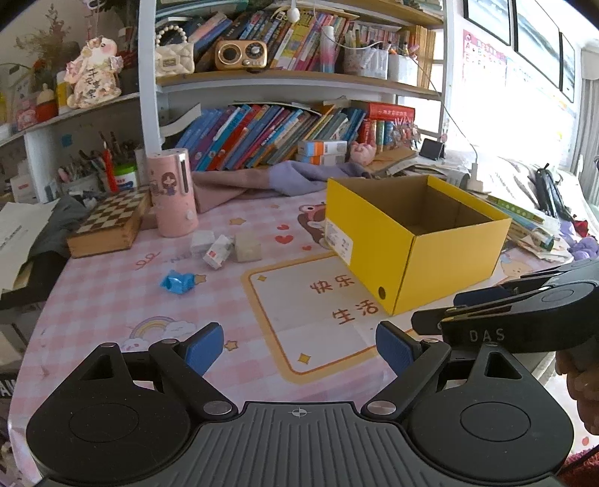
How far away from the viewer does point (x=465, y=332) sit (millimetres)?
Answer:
~135 mm
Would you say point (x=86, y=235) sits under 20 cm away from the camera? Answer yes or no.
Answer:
No
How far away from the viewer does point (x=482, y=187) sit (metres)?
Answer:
~0.645 m
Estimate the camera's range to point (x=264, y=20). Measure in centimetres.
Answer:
~57.5 cm
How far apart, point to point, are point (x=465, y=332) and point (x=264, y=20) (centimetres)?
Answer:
~86.5 cm
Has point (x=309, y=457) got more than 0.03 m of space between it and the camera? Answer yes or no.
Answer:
Yes
